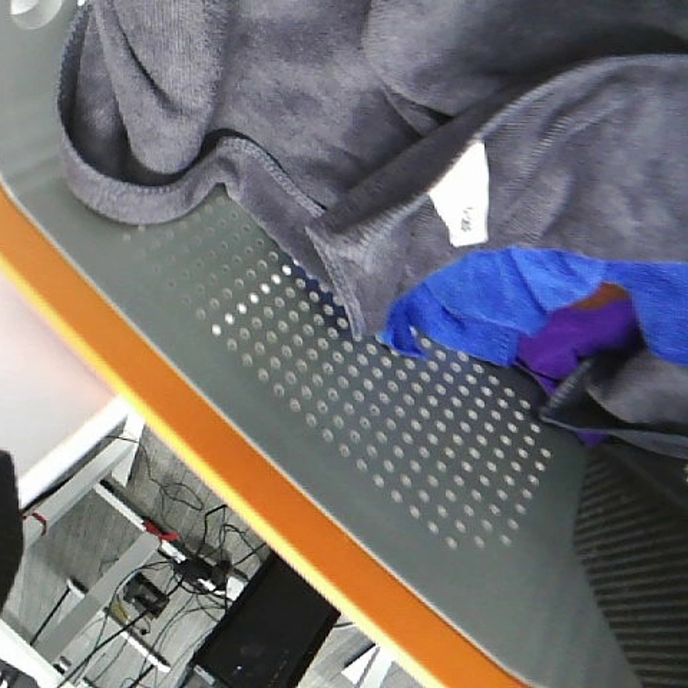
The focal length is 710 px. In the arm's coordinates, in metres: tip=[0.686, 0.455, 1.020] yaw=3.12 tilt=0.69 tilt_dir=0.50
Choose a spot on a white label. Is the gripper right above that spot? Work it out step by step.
White label: pixel (463, 201)
Where the gripper would land: (627, 115)
Error right in the image: about -0.037 m
Error up in the image: about -0.028 m
Image right, in the arm's axes = (cos(yaw), sin(yaw)) = (cos(3.12), sin(3.12)) = (-1.000, 0.022)
Image up, in the arm's axes = (-sin(yaw), cos(yaw)) = (-0.022, -1.000)
Move = error right * image right + error up * image up = -0.037 * (-1.000, 0.022) + (-0.028) * (-0.022, -1.000) = (0.038, 0.027) m
Target = tip + move = (0.686, 0.455) + (0.038, 0.027) = (0.724, 0.482) m
Distance to move = sqrt(0.038^2 + 0.027^2) = 0.047 m
Lined up (within 0.02 m)? 0.047 >= 0.02, so no
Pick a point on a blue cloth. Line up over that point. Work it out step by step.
Blue cloth: pixel (518, 294)
Where the gripper would land: (627, 115)
Error right in the image: about -0.023 m
Error up in the image: about -0.099 m
Image right, in the arm's axes = (cos(yaw), sin(yaw)) = (cos(3.12), sin(3.12)) = (-1.000, 0.022)
Image up, in the arm's axes = (-sin(yaw), cos(yaw)) = (-0.022, -1.000)
Move = error right * image right + error up * image up = -0.023 * (-1.000, 0.022) + (-0.099) * (-0.022, -1.000) = (0.025, 0.098) m
Target = tip + move = (0.686, 0.455) + (0.025, 0.098) = (0.711, 0.553) m
Distance to move = sqrt(0.025^2 + 0.098^2) = 0.101 m
Lined up already (within 0.02 m)? 0.101 >= 0.02, so no
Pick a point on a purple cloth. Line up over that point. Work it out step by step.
Purple cloth: pixel (575, 337)
Where the gripper would land: (627, 115)
Error right in the image: about 0.003 m
Error up in the image: about -0.134 m
Image right, in the arm's axes = (cos(yaw), sin(yaw)) = (cos(3.12), sin(3.12)) = (-1.000, 0.022)
Image up, in the arm's axes = (-sin(yaw), cos(yaw)) = (-0.022, -1.000)
Move = error right * image right + error up * image up = 0.003 * (-1.000, 0.022) + (-0.134) * (-0.022, -1.000) = (0.000, 0.134) m
Target = tip + move = (0.686, 0.455) + (0.000, 0.134) = (0.686, 0.589) m
Distance to move = sqrt(0.000^2 + 0.134^2) = 0.134 m
Lined up already (within 0.02 m)? 0.134 >= 0.02, so no
